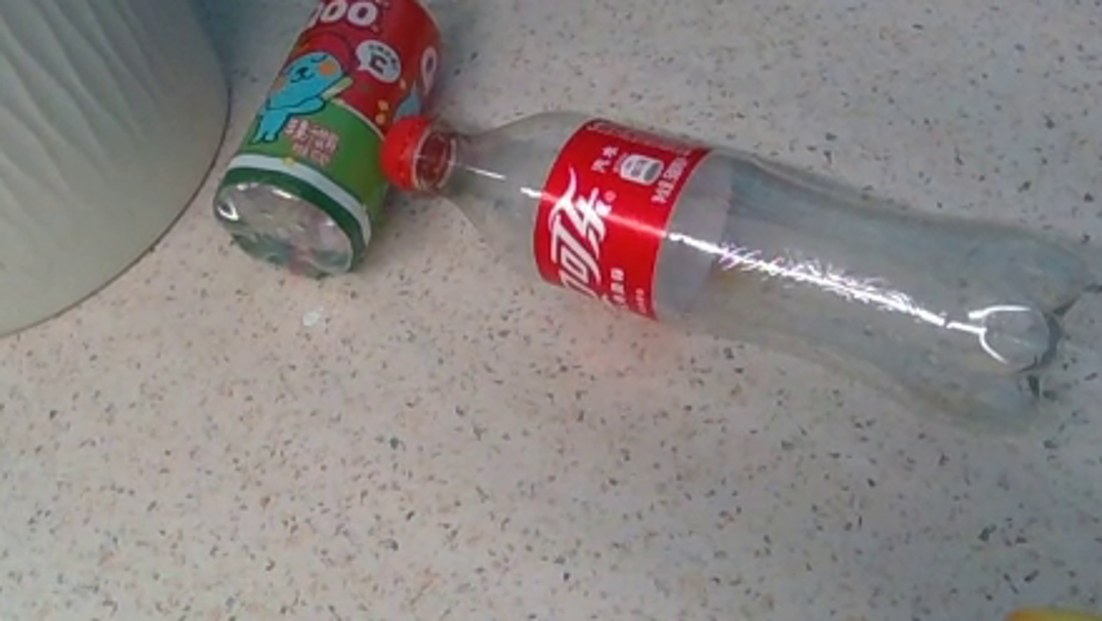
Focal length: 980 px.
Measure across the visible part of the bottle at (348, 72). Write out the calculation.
Real span ≈ 6.0 cm
Edge pixels: (293, 49), (427, 106)
Apparent span = √((427 - 293)² + (106 - 49)²) = 146 px
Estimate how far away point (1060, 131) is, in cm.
35.9
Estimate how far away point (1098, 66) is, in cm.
37.1
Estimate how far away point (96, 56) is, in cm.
35.9
